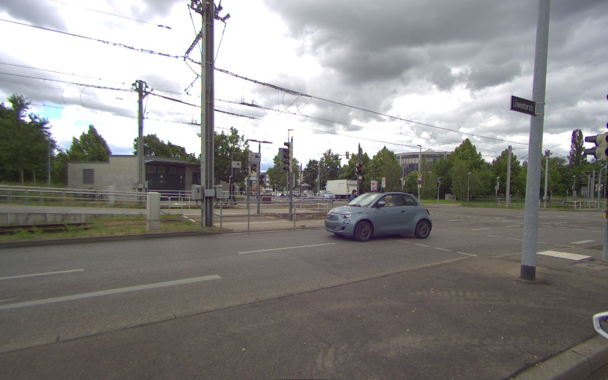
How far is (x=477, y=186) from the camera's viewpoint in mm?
57063

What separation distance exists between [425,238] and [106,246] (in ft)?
29.1

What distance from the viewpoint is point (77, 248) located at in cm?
729

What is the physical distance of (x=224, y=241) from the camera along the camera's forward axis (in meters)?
8.44

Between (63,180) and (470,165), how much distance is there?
224 feet

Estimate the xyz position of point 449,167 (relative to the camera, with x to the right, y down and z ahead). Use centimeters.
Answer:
(2572, -437, 5603)

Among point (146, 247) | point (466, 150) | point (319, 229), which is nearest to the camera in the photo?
point (146, 247)

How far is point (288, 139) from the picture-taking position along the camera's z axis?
1492 cm

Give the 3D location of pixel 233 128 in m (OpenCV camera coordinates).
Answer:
(-7.70, -6.50, 32.98)

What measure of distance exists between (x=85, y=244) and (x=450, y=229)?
12004 millimetres

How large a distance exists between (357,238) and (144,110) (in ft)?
55.7

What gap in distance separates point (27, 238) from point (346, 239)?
27.1ft

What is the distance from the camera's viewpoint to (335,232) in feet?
35.4

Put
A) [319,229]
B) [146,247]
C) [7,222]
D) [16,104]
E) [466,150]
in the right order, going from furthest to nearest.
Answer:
1. [466,150]
2. [16,104]
3. [7,222]
4. [319,229]
5. [146,247]

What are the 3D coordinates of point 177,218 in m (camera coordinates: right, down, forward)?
(-6.04, 1.16, 14.62)

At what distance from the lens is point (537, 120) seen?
193 inches

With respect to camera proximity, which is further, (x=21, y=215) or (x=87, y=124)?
(x=87, y=124)

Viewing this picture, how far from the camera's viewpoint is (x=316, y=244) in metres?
8.35

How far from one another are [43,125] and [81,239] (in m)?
24.3

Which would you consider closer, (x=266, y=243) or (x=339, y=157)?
(x=266, y=243)

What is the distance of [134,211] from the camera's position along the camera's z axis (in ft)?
49.3

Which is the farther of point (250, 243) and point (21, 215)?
point (21, 215)

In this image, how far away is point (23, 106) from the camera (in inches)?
983
